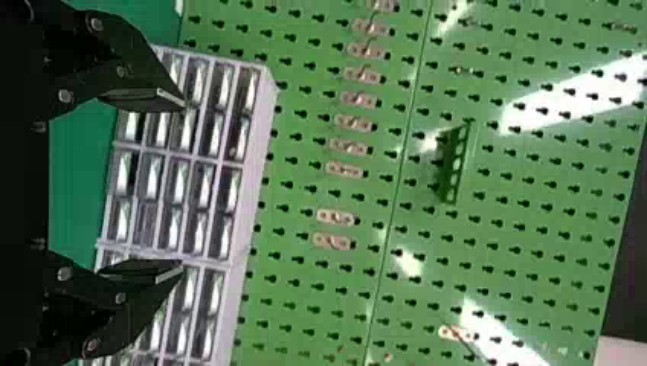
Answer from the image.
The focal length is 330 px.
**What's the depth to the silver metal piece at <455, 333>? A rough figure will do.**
approximately 65 cm

